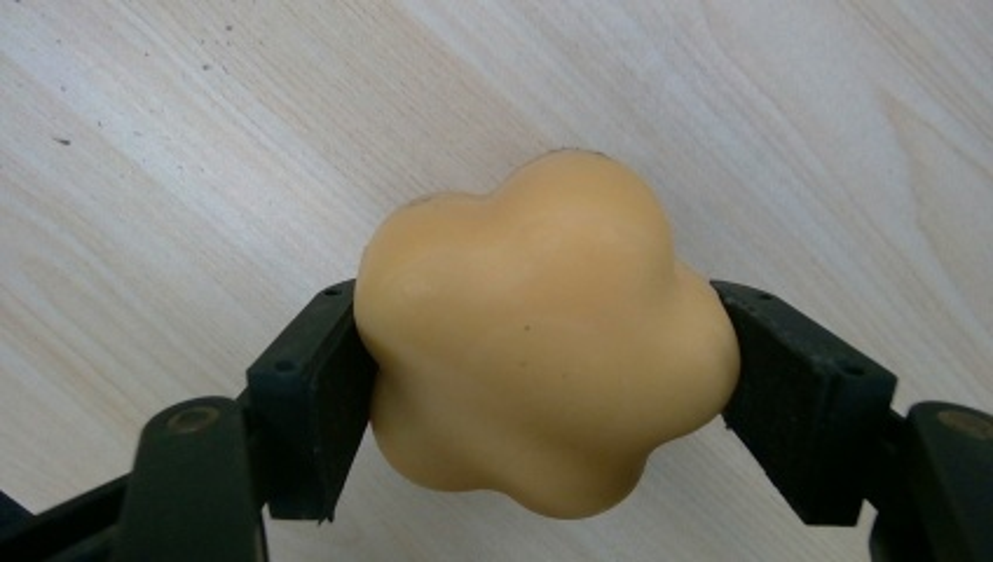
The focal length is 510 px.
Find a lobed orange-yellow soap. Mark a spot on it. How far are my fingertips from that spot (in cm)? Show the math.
Where the fingertips would meet: pixel (535, 310), depth ≈ 11.2 cm
Lobed orange-yellow soap: pixel (546, 333), depth ≈ 7.1 cm
Ahead = object depth - fingertip depth = 7.1 - 11.2 = -4.1 cm
Right of the fingertips ≈ -0.2 cm
Down from the fingertips ≈ 0.1 cm
Distance = √(ahead² + right² + down²) = √((-4.1)² + (-0.2)² + 0.1²) = 4.1 cm
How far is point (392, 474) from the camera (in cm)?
15.7
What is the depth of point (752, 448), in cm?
8.2
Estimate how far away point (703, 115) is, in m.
0.138
